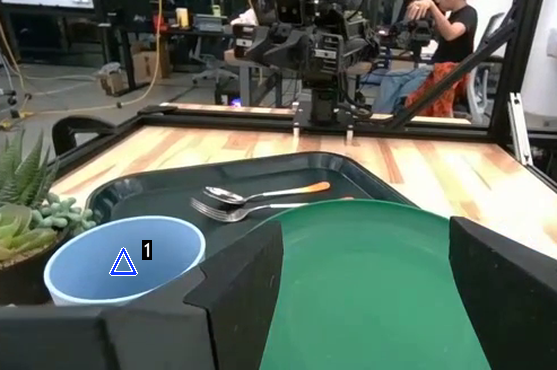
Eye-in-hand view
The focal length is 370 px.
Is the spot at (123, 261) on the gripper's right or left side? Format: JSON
{"value": "left"}
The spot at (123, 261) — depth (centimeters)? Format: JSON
{"value_cm": 23.2}
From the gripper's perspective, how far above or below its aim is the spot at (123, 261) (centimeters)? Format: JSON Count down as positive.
{"down_cm": 7.9}
